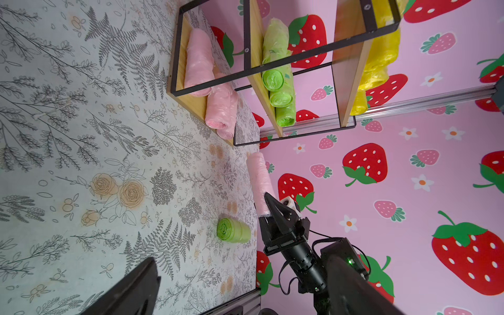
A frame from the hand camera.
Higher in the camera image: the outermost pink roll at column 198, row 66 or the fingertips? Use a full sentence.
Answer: The outermost pink roll at column 198, row 66 is higher in the camera image.
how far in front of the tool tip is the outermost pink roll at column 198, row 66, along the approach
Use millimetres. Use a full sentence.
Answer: The forward offset of the outermost pink roll at column 198, row 66 from the gripper's fingertips along the tool axis is 346 millimetres.
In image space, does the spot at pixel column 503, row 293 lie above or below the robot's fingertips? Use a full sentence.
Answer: In the frame, the spot at pixel column 503, row 293 is below the robot's fingertips.
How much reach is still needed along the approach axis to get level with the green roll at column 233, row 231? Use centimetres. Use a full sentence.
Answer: Along the tool axis, the green roll at column 233, row 231 sits beyond the tool tip by 26.4 centimetres.
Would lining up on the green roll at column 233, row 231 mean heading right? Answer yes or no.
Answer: No.
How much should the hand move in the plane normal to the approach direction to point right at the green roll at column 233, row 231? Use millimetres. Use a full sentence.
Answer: To center the green roll at column 233, row 231 on the tool axis, the gripper moves 30 millimetres to the left and 257 millimetres down.
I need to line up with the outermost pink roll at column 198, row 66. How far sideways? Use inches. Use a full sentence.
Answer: The TCP must translate sideways to align with the outermost pink roll at column 198, row 66, by 3.8 inches to the left.
